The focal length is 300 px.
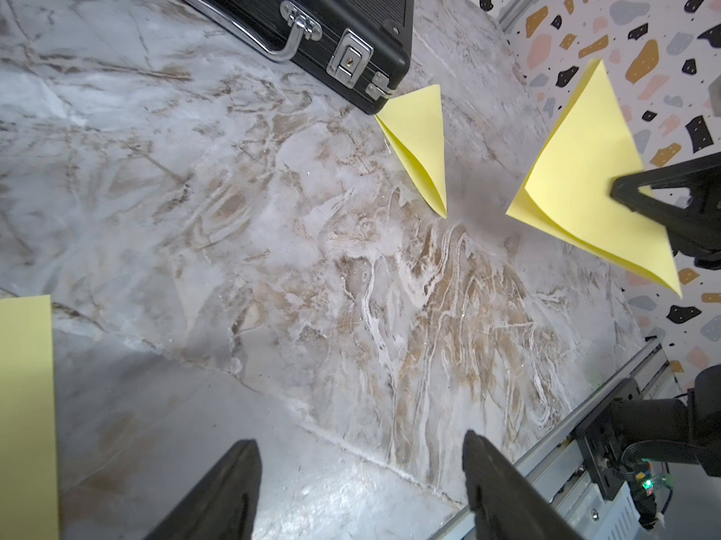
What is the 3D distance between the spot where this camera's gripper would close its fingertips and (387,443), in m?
0.123

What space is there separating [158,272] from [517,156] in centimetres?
50.2

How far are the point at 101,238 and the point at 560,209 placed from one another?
303 millimetres

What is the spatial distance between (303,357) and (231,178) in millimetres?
121

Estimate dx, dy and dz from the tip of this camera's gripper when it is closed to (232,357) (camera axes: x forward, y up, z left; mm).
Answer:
(75, 7, 72)

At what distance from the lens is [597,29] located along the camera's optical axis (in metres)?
0.614

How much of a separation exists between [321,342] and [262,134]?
0.150 metres

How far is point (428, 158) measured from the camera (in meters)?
0.317

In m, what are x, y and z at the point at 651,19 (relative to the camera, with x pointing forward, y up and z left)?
(0.557, 0.422, -0.523)

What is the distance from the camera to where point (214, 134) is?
8.22 inches

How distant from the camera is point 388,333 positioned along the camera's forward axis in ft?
0.762

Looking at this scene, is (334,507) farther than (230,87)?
No

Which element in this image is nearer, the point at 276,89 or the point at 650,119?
the point at 276,89

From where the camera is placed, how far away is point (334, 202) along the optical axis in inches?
9.67

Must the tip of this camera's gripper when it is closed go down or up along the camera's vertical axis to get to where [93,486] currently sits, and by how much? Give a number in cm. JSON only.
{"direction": "down", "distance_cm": 3.2}

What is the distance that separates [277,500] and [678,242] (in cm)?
33.0

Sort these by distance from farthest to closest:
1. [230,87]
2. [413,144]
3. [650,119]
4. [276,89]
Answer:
[650,119] > [413,144] > [276,89] > [230,87]

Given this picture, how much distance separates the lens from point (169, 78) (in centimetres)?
20.4

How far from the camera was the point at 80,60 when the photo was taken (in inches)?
7.03

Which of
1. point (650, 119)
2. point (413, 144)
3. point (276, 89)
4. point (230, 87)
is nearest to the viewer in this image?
point (230, 87)

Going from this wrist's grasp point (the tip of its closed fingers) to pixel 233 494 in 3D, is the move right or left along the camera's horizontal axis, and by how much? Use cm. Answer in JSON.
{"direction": "left", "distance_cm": 3.3}

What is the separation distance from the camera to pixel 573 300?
421mm

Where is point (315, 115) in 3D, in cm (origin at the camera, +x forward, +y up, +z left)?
(26.7, 12.5, 3.9)

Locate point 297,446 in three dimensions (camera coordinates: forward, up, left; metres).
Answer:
(0.171, -0.095, 0.036)

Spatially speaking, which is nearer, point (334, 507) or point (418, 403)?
point (334, 507)

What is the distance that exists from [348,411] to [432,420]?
74mm

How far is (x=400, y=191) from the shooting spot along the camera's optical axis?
296mm
